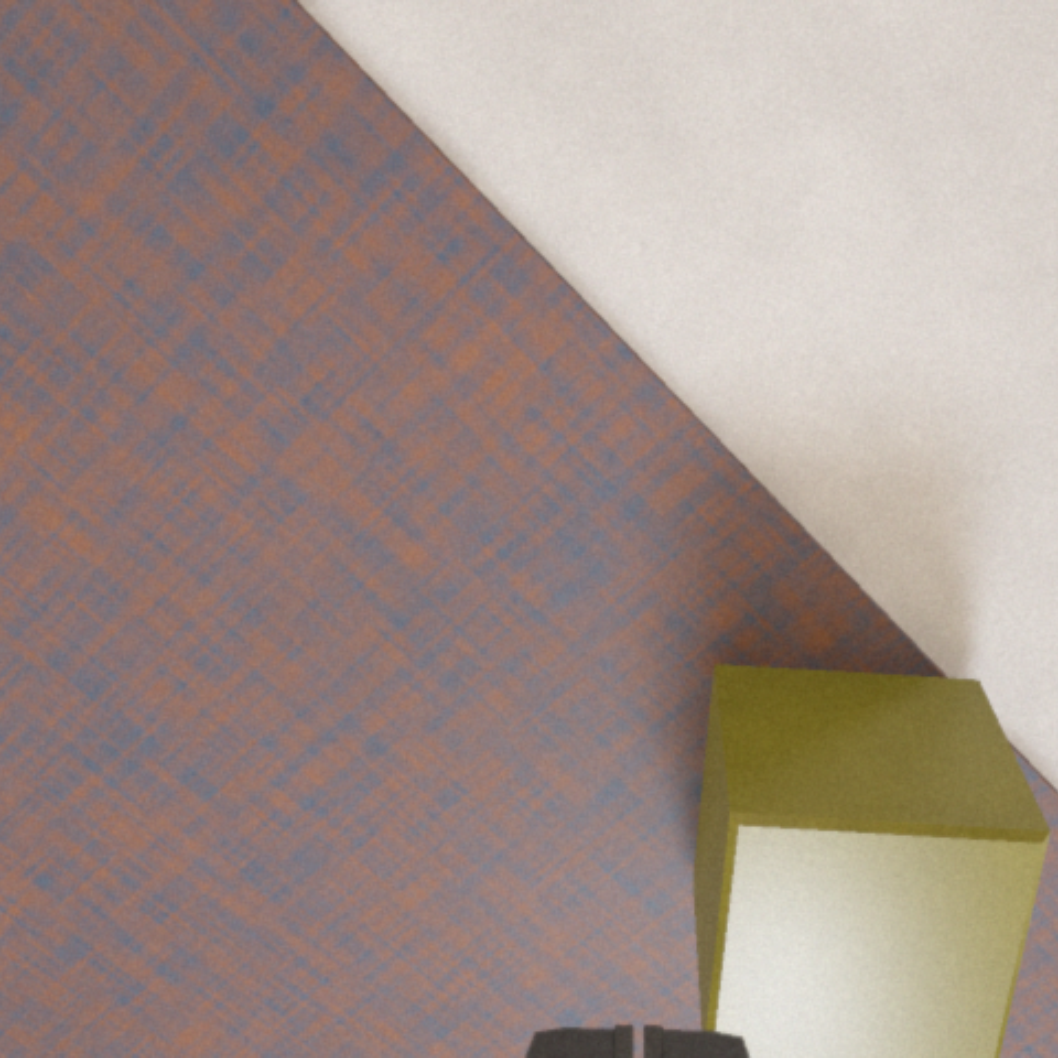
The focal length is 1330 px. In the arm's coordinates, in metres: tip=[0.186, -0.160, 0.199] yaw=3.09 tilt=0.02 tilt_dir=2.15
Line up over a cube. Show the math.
Cube: at (860, 865)
Spot straight below the gripper: (638, 487)
Gap right in the image: about 0.037 m
Gap up in the image: about -0.046 m
Image right, in the arm's axes = (cos(yaw), sin(yaw)) = (cos(3.09), sin(3.09)) = (-0.999, 0.052)
Image up, in the arm's axes = (-sin(yaw), cos(yaw)) = (-0.052, -0.999)
Move = gap right * image right + gap up * image up = 0.037 * (-0.999, 0.052) + (-0.046) * (-0.052, -0.999) = (-0.035, 0.048) m
New position = tip + move = (0.186, -0.160) + (-0.035, 0.048) = (0.151, -0.112) m
Length of the move = sqrt((-0.035)^2 + 0.048^2) = 0.059 m
Lined up already (within 0.02 m)? 0.059 >= 0.02, so no
